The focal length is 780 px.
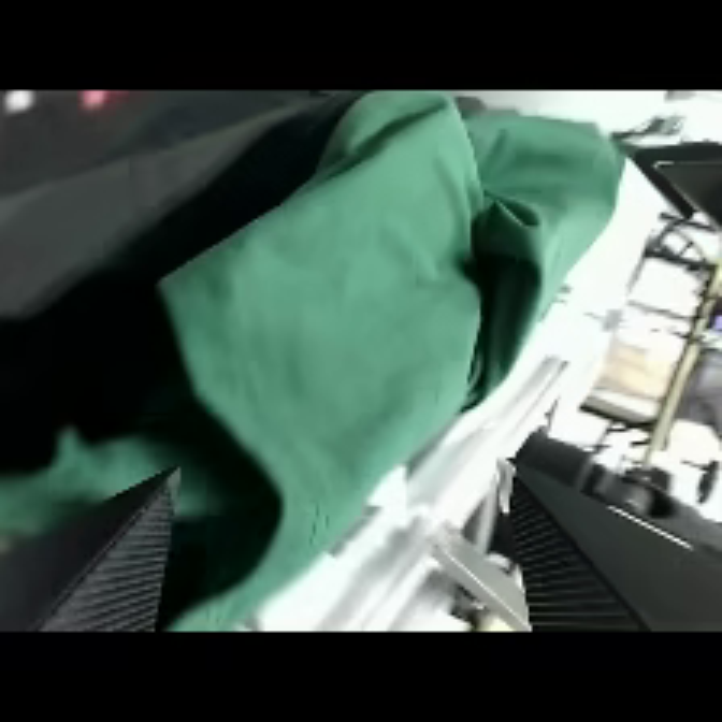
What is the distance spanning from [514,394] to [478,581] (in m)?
0.212

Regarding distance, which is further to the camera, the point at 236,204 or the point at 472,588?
the point at 472,588

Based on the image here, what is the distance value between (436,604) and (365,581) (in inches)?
8.44

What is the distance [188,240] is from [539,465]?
56.2 centimetres

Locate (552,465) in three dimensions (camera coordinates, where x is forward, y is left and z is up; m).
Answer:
(0.755, -0.211, -0.090)

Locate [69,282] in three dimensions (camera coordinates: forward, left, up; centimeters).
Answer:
(23.6, 8.1, 2.8)

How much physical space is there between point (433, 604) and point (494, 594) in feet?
0.518

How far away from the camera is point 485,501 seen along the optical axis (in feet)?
2.484

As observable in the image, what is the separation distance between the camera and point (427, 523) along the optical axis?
66.0 centimetres

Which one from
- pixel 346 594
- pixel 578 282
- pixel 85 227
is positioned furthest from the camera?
pixel 578 282

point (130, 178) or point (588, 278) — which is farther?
point (588, 278)

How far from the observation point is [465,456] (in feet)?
2.274

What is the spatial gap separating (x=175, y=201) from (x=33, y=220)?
0.056 meters

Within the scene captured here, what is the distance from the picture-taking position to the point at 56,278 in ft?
0.758

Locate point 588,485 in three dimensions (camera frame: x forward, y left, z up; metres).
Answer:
(0.738, -0.240, -0.106)

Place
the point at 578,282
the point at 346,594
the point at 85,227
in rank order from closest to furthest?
the point at 85,227
the point at 346,594
the point at 578,282

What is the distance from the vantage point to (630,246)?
97.3 centimetres

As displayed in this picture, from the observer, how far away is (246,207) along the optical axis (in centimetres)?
29.5

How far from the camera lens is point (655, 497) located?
737 millimetres

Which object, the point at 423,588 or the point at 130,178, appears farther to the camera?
the point at 423,588

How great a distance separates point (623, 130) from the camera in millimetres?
735

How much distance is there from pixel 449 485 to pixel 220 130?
0.471m

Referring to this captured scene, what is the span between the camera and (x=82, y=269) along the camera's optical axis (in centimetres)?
23.8
